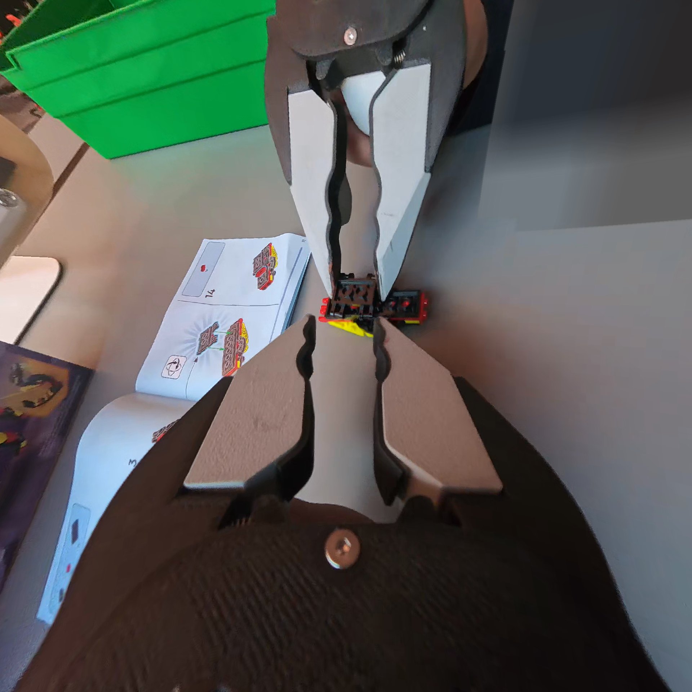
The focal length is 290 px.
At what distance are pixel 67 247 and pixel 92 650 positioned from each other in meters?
0.39

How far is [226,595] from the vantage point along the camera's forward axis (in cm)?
4.5

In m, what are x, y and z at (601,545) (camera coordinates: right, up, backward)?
(0.103, -0.081, -0.117)

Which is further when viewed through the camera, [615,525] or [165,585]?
[615,525]

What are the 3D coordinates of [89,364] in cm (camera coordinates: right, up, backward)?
(-19.9, -1.4, -22.5)

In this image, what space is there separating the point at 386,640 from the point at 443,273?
17.6 cm

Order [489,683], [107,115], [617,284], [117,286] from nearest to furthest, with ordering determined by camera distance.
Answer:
[489,683], [617,284], [117,286], [107,115]

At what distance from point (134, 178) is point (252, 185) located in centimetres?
16.2

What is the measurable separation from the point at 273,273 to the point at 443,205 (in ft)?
0.43

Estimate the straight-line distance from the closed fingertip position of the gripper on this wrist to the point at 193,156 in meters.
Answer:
0.29

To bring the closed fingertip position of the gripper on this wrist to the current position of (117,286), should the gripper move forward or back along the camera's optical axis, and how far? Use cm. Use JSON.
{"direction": "forward", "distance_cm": 10.1}

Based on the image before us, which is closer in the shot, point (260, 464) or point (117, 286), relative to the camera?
point (260, 464)

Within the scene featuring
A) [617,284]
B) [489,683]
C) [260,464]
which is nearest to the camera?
[489,683]

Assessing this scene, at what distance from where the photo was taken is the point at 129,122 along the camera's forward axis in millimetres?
304

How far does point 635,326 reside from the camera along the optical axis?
14.5cm

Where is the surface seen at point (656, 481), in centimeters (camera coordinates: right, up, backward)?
(13.0, -5.7, -12.1)

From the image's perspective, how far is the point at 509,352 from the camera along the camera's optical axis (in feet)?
0.51

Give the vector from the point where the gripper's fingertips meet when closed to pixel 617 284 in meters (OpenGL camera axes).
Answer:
(0.146, 0.018, -0.003)

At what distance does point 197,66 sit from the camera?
253 millimetres

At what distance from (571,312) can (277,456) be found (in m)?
0.17

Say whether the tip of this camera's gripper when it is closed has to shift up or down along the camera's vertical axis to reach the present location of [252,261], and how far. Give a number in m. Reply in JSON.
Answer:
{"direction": "up", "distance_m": 0.051}

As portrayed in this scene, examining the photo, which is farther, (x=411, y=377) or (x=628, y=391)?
(x=628, y=391)

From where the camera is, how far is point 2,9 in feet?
4.01

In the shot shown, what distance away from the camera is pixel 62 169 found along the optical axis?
0.37m

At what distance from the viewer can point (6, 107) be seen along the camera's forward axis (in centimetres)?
237.0

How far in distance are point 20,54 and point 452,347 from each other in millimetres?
432

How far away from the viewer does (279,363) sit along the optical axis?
0.10 metres
